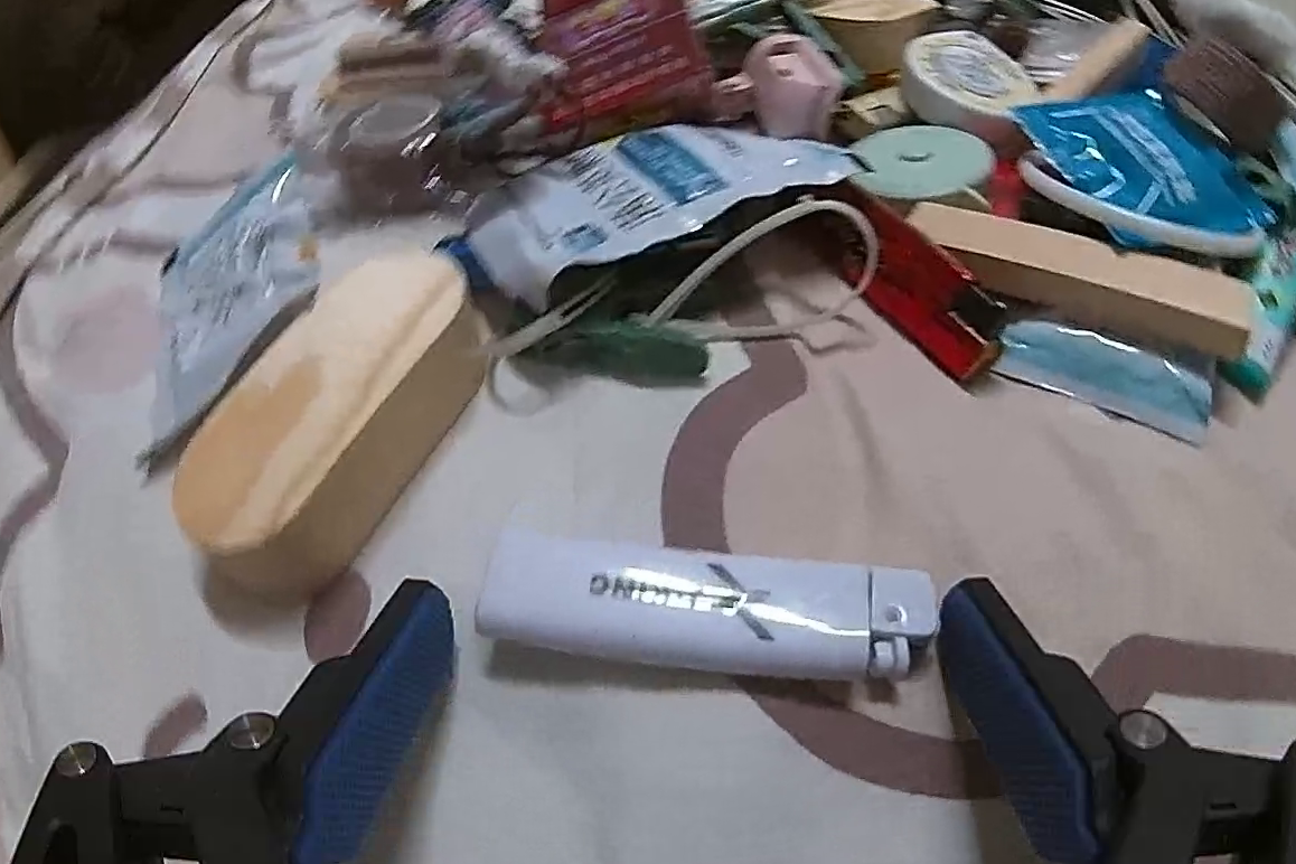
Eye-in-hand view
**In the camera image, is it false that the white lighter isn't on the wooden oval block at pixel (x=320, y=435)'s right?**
yes

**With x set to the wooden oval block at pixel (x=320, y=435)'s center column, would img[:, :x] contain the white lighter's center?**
no

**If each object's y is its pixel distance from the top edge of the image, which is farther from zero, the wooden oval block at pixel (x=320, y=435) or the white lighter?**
the white lighter

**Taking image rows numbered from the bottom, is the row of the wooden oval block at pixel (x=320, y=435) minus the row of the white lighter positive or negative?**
positive

